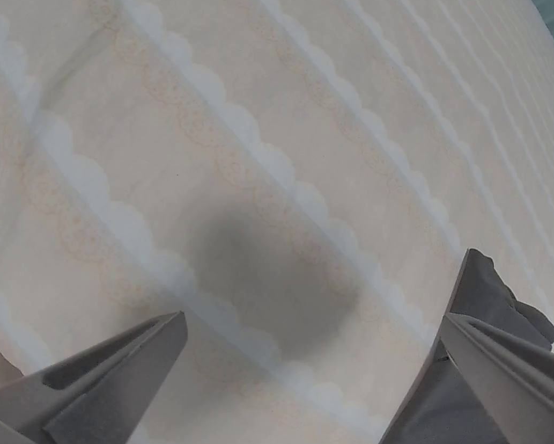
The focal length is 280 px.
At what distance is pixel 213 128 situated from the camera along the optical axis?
0.454 feet

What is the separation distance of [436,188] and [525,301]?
0.222 metres

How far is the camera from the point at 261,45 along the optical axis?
15.1cm

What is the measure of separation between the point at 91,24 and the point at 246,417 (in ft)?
0.726

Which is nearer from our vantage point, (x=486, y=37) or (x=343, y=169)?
(x=343, y=169)

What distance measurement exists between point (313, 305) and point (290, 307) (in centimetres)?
1.4

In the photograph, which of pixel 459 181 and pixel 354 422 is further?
pixel 459 181

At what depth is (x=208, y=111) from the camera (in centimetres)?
13.8

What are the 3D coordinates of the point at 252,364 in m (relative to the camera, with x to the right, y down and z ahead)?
(-0.014, 0.073, 0.137)

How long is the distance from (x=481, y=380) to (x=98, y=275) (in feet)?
0.483

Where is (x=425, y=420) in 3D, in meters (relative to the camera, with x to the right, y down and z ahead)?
(0.100, 0.147, 0.163)

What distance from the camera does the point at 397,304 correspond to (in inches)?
6.94

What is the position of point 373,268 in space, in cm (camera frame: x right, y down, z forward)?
(6.0, 3.0, 17.0)

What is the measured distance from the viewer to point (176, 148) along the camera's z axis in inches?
5.15

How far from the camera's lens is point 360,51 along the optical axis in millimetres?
181

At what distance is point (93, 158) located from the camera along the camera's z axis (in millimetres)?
115

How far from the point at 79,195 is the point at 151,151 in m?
0.039

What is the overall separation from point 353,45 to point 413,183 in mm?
115

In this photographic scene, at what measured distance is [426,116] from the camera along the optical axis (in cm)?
20.2

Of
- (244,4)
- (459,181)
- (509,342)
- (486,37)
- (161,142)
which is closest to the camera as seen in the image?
(509,342)

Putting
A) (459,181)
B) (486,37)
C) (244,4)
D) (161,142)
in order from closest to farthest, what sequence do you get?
(161,142) < (244,4) < (459,181) < (486,37)

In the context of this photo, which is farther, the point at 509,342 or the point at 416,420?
the point at 416,420

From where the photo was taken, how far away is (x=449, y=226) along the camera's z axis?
20.3 cm
